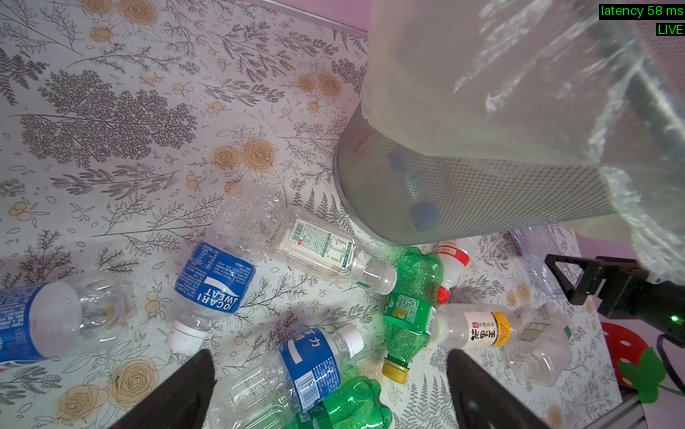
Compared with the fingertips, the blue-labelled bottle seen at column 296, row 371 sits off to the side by 1.3 in left.
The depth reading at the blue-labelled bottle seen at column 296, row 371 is 9.1 in.
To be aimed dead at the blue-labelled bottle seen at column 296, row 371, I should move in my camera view down.
